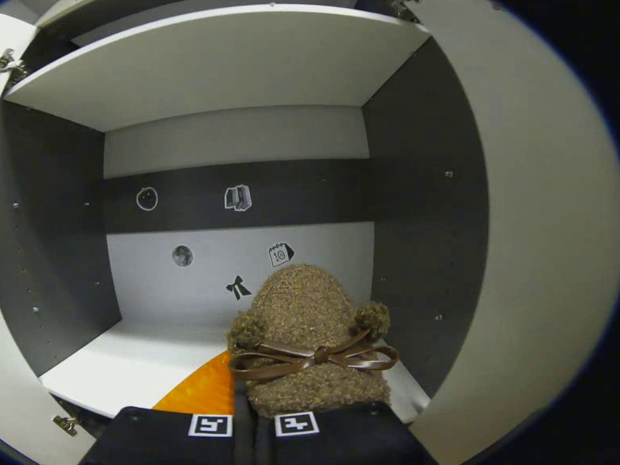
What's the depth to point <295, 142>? 396 mm
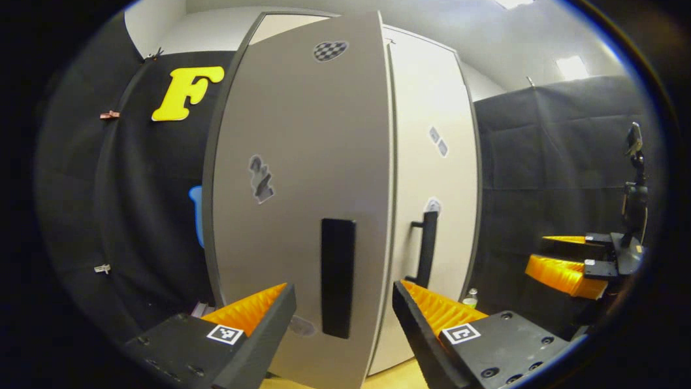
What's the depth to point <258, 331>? 74 mm
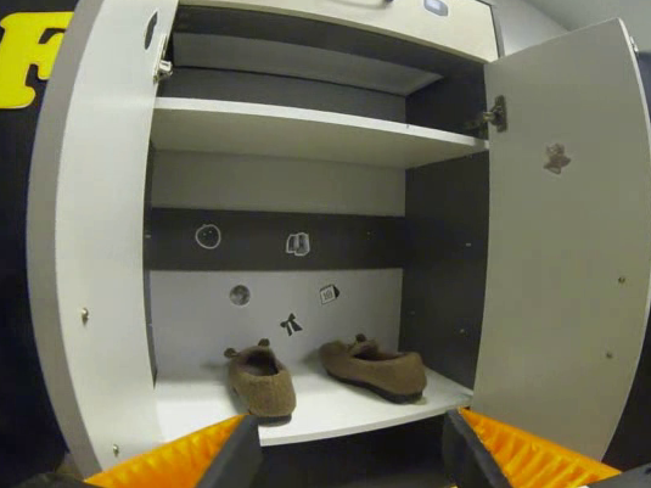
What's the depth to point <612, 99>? 331 mm
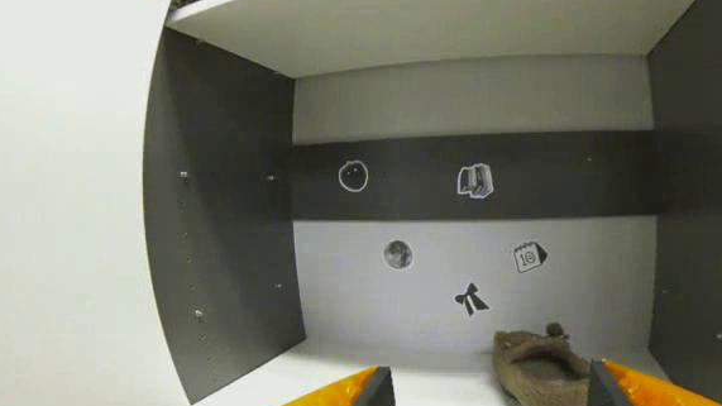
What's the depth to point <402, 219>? 513 mm
